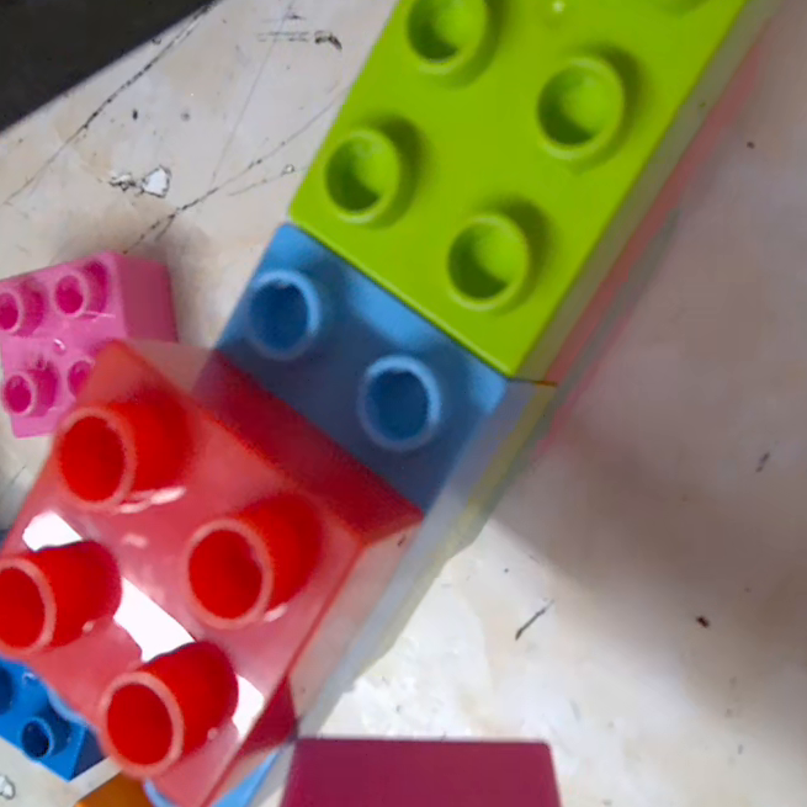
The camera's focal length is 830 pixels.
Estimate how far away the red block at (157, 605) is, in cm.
9.6
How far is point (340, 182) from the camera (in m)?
0.100
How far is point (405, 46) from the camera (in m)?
0.095
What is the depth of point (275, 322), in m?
0.105
